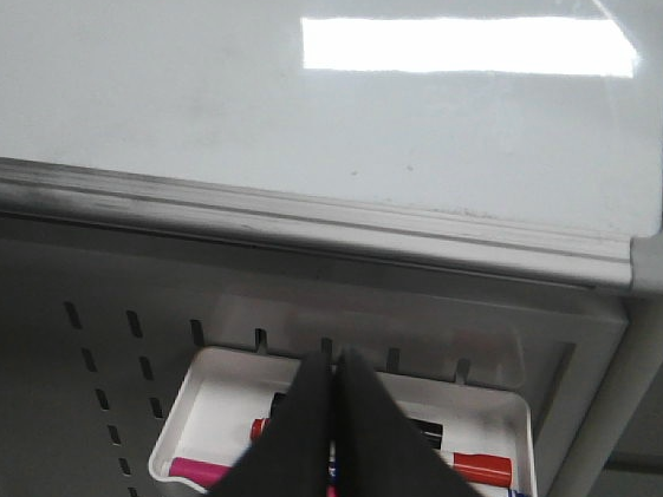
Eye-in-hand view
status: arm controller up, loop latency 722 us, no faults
**Question:** The spot at 190,386 or the spot at 634,143, which one's closer? Answer in a sentence.
**Answer:** Of the spot at 634,143 and the spot at 190,386, the camera is closer to the spot at 634,143.

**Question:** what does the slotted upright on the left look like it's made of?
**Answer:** painted or bare metal

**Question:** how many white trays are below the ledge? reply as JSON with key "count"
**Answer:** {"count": 1}

**Question:** How far off is the small white tray located at 212,385 from whoever took this picture? Answer in a sentence.
**Answer:** From the look of it, the small white tray located at 212,385 is 13.8 inches from the camera.

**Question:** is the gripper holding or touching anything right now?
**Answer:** It doesn't appear to be holding anything, though the dark blurry shape in front hides part of the view.

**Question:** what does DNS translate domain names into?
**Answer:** IP addresses

**Question:** Depth of the spot at 396,466 from the viewer? Answer in a sentence.
**Answer:** The spot at 396,466 has a depth from the camera of 2.9 inches.

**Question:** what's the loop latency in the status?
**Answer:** 722 us

